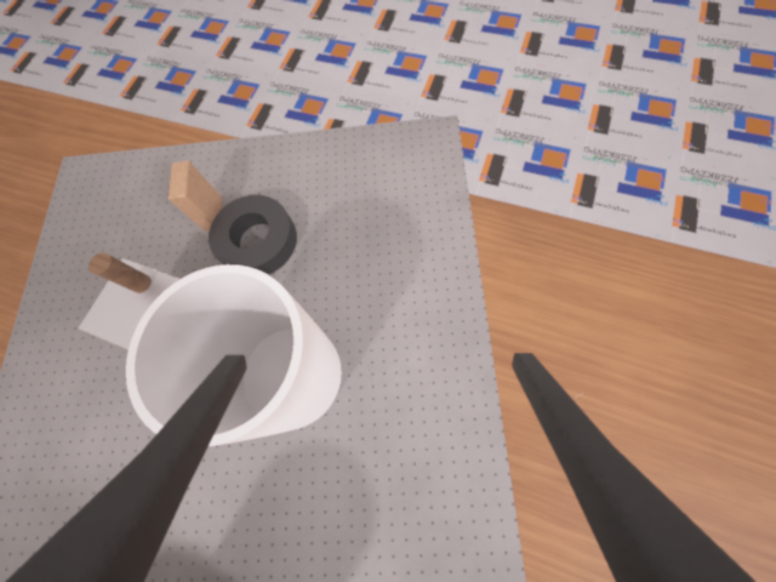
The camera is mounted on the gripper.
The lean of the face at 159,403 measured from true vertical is 1°.
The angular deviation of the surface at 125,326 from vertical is 90°.
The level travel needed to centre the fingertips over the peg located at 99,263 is 18.6 cm.
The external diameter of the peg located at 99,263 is 1.4 cm.
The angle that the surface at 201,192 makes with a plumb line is 0°.
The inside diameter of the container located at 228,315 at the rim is 7.5 cm.
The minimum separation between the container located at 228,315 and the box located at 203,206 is 10.2 cm.
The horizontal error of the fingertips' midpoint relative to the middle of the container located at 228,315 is 8.3 cm.
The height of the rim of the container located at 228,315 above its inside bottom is 10.2 cm.
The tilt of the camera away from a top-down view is 20°.
